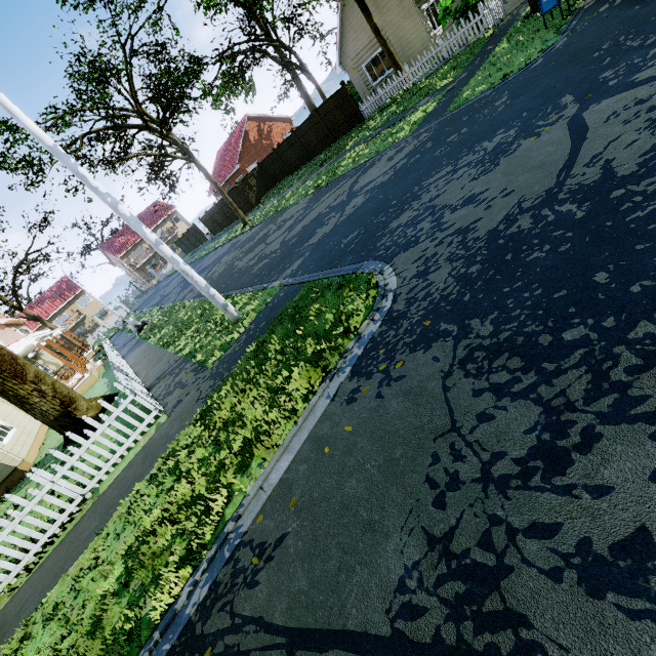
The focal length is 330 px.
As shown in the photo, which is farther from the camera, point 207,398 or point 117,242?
point 117,242

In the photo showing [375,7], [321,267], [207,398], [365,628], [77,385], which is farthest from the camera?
[375,7]

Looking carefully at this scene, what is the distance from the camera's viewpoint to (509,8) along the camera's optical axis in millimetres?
15547

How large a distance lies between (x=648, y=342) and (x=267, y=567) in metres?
3.41

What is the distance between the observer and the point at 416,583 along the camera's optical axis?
6.85 feet

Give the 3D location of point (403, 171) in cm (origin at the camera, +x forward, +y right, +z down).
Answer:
(859, 197, -409)

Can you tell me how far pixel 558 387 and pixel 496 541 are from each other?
3.74ft

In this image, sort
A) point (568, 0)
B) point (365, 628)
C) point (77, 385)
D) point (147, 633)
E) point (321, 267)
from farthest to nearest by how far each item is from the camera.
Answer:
point (77, 385), point (568, 0), point (321, 267), point (147, 633), point (365, 628)

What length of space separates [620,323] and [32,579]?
28.9 ft

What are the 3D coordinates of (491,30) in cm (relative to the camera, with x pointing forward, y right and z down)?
(1391, 694, -1263)

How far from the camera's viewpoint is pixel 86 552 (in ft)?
16.4

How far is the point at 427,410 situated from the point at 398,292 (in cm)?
210

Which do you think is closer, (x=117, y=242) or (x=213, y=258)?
(x=213, y=258)

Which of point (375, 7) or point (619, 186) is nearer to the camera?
point (619, 186)

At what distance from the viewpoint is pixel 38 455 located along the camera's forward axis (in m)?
12.2

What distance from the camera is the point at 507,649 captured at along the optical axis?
165 centimetres

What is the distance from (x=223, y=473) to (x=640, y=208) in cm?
530

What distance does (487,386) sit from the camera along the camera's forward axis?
8.96ft

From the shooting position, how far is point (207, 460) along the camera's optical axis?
4.50 m

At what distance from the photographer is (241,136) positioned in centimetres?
3669

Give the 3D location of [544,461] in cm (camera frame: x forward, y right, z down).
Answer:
(210, 139, 86)

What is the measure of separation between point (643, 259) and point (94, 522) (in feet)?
26.4

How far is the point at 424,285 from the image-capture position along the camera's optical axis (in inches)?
171
